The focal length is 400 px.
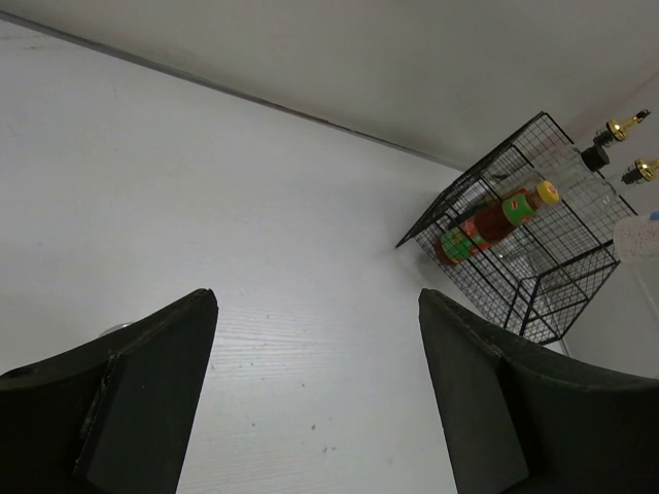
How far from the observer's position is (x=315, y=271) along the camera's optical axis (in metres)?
0.552

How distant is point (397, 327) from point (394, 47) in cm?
43.7

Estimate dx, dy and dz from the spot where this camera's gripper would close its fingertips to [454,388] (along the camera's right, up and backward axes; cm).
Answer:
(3.8, -2.0, 4.3)

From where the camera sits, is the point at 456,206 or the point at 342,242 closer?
the point at 342,242

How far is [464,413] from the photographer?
3.86 inches

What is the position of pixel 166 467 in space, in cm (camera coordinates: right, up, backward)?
(-4.4, -5.6, -10.5)

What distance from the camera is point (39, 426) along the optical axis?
60 millimetres

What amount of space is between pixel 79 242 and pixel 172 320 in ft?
1.215

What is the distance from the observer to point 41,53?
1.605ft

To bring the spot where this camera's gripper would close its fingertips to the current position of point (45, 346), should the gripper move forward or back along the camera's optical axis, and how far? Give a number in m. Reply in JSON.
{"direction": "forward", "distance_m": 0.205}

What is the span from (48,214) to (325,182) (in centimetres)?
37.5

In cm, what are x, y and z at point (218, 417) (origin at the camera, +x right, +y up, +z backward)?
(-11.4, -16.5, -40.2)

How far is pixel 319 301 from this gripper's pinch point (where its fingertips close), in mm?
386

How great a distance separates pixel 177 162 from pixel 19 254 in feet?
0.683

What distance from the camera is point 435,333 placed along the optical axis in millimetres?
126

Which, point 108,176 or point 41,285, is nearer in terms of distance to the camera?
point 41,285

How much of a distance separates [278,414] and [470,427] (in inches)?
14.78

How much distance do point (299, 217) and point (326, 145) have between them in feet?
0.582

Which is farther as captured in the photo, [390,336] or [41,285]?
[390,336]

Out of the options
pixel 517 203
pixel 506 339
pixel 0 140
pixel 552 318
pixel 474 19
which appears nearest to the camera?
pixel 506 339

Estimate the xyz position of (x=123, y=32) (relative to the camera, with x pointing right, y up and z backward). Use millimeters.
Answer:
(-286, 301, -544)

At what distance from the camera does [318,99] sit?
700 millimetres

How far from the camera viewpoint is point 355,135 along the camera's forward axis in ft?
2.472

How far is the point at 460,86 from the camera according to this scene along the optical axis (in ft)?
2.395

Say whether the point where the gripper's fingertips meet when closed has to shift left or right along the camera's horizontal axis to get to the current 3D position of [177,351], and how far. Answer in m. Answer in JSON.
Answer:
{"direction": "left", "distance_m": 0.037}

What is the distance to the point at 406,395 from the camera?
0.533 m

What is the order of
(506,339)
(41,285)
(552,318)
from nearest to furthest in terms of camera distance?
1. (506,339)
2. (41,285)
3. (552,318)
